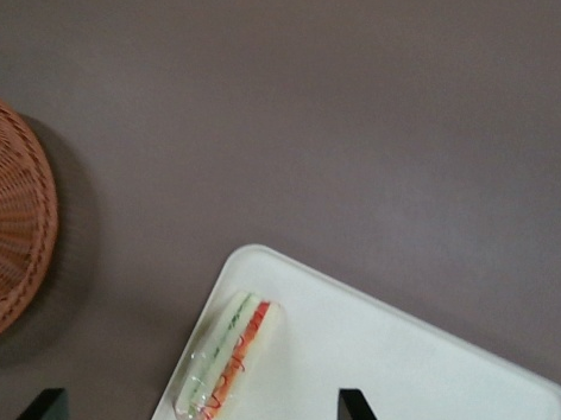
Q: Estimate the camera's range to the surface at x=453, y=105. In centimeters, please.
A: Close to 48.4 cm.
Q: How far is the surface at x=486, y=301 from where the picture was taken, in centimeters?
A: 46.5 cm, roughly.
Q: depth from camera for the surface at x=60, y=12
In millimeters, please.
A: It's about 514 mm away.
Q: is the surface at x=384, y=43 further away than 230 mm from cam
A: yes
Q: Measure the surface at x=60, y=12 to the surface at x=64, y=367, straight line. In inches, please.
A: My estimate is 15.5 in.
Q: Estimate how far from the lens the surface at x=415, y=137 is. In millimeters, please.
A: I'd say 483 mm.
